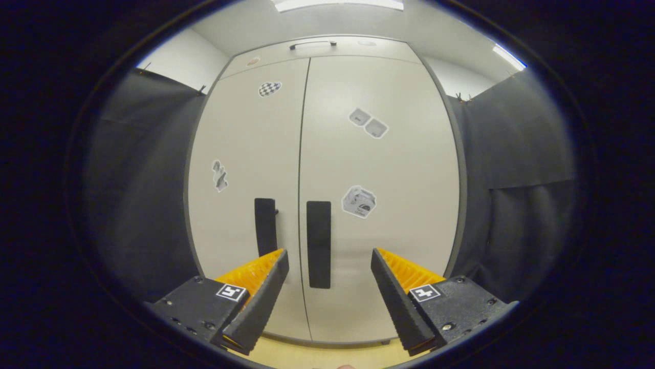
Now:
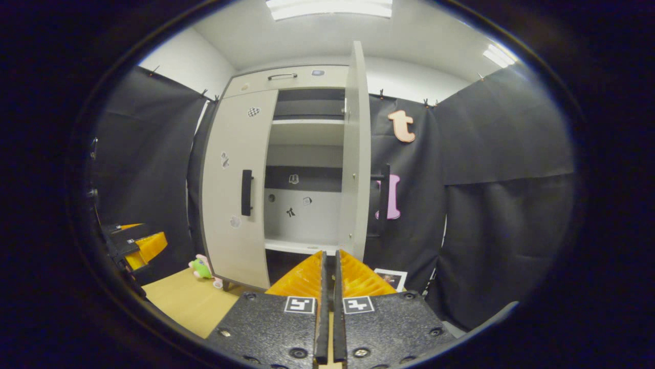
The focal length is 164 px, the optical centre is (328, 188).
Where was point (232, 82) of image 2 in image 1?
[232, 61]
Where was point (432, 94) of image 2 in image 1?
[462, 89]
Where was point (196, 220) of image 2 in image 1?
hidden
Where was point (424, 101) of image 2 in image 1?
[458, 96]
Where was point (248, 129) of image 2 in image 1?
[261, 116]
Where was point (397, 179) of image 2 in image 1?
hidden
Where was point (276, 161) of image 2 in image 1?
hidden
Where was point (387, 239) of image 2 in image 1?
hidden
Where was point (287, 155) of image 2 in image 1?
hidden
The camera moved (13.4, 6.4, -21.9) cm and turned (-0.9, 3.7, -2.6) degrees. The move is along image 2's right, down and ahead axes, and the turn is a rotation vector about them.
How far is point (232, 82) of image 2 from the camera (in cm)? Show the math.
Match in image 1: (232, 61)
Lens distortion: too large to triangulate
Depth: about 46.0 cm
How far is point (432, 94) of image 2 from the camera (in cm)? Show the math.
Match in image 1: (462, 89)
Lens distortion: too large to triangulate
Depth: about 97.9 cm
